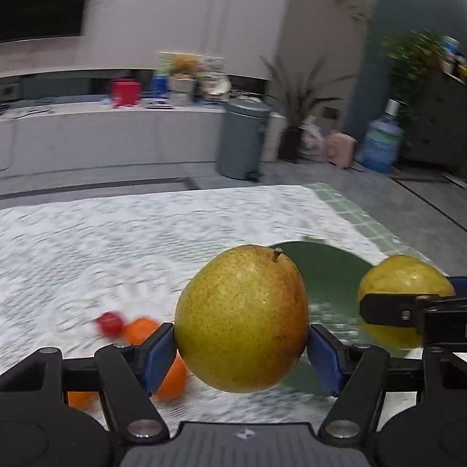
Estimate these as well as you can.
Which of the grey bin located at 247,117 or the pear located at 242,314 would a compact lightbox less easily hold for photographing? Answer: the grey bin
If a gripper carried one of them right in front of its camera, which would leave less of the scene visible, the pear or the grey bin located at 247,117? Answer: the grey bin
